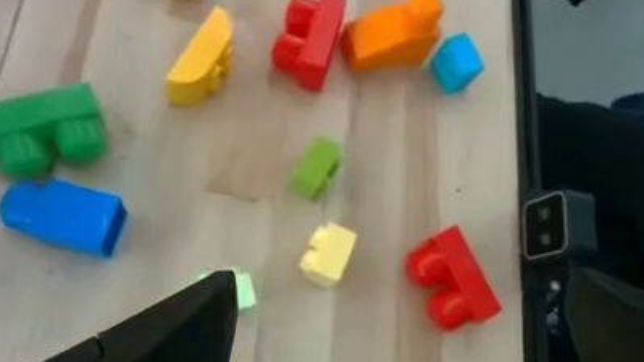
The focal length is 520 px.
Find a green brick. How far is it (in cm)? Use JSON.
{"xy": [41, 126], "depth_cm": 29.0}
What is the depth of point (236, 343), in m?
0.315
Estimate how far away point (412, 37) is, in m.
0.371
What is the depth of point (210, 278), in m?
0.102
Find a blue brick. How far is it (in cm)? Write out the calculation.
Position in the image: (62, 212)
Opposite edges: (53, 246), (70, 184)
Apparent size = sqrt((70 - 53)**2 + (246 - 184)**2) = 64 px
Real size ~ 3.4 cm
Depth = focal length * real size / apparent size = 520 * 3.4 / 64 = 27.6 cm
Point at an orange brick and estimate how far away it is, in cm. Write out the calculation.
Position in the image: (389, 39)
Opposite edges: (348, 60), (441, 15)
Apparent size = sqrt((441 - 348)**2 + (60 - 15)**2) = 103 px
Real size ~ 7.2 cm
Depth = focal length * real size / apparent size = 520 * 7.2 / 103 = 36.3 cm
